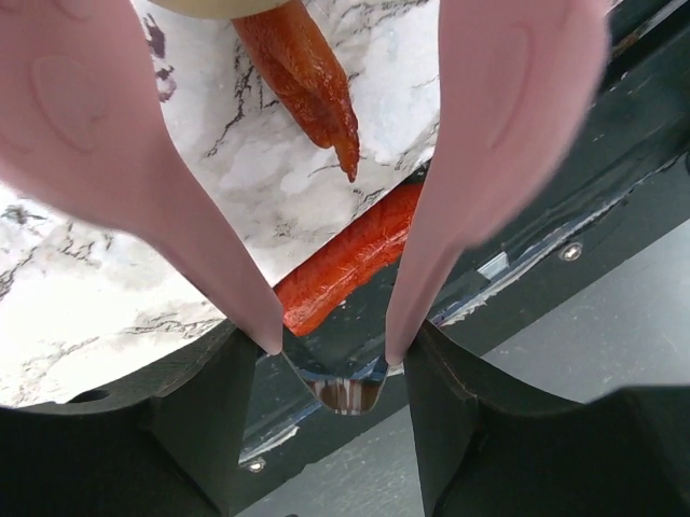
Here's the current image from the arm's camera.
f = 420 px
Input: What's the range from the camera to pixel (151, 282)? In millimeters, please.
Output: roughly 166 mm
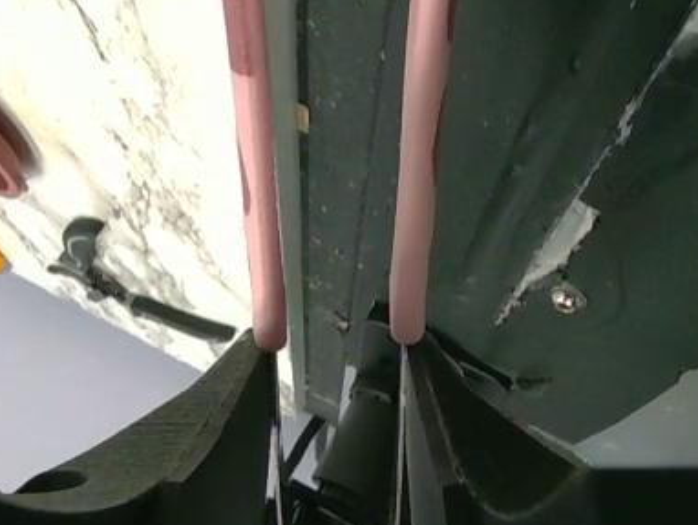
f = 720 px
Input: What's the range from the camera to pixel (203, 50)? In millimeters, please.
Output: roughly 215 mm
